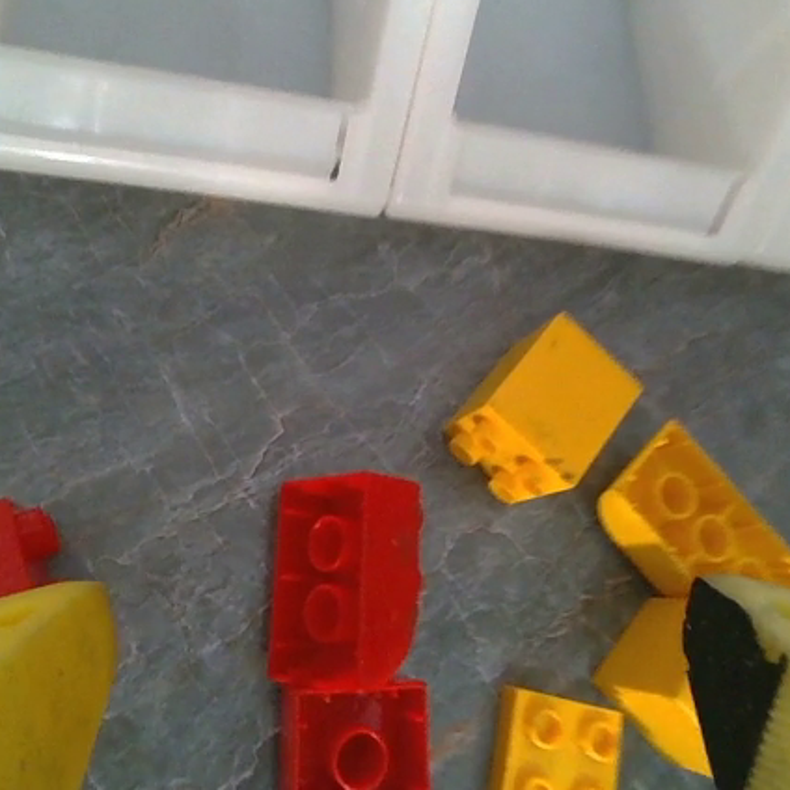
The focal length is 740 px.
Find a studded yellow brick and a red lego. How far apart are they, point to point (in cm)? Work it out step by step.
Studded yellow brick: pixel (705, 513), depth ≈ 21.2 cm
Red lego: pixel (341, 576), depth ≈ 17.2 cm
Offset in the image plane ≈ 10.3 cm
Depth offset = 21.2 - 17.2 = 4.0 cm
Total distance = sqrt(offset in the image plane^2 + depth offset^2) = sqrt(10.3^2 + 4.0^2) = 11.0 cm
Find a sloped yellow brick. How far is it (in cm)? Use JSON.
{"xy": [543, 408], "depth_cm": 19.4}
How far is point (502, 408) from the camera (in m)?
0.190
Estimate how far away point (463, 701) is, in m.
0.195
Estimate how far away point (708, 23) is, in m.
0.245
